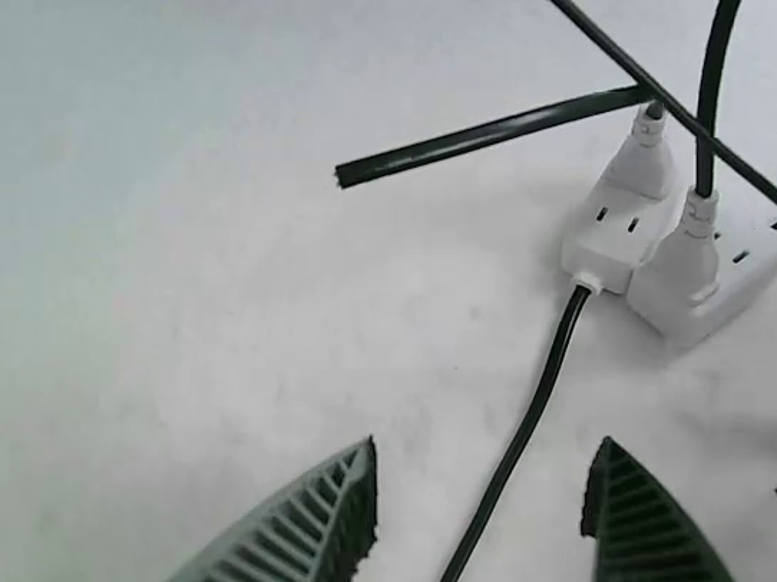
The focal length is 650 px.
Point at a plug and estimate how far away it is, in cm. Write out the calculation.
Pixel: (627, 214)
Edge pixels: (580, 283), (667, 147)
Size in pixels = √((667 - 580)² + (283 - 147)²) = 161 px
True size ≈ 5.6 cm
Distance from the camera = focal length × true size / size in pixels = 650 × 5.6 / 161 = 22.6 cm
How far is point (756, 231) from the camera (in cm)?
23.7
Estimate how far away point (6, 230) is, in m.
0.302
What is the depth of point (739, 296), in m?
0.227
